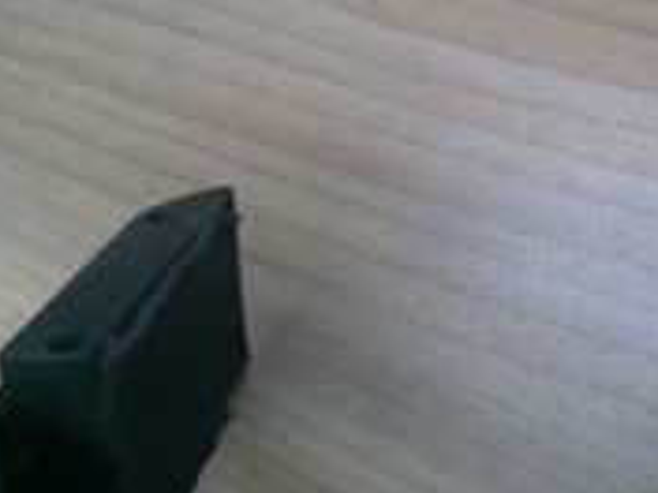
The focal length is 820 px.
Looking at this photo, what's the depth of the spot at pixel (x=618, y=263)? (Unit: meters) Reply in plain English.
Roughly 0.123 meters.
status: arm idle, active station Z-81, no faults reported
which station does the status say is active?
station Z-81
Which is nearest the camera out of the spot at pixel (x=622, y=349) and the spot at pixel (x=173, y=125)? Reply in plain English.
The spot at pixel (x=622, y=349) is nearer.
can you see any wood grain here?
yes, there are wood grain lines running across the surface.
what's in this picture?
a dark gripper finger pokes in from the lower left over a pale, bare wood-grain surface.
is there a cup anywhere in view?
no, there's no cup in view.
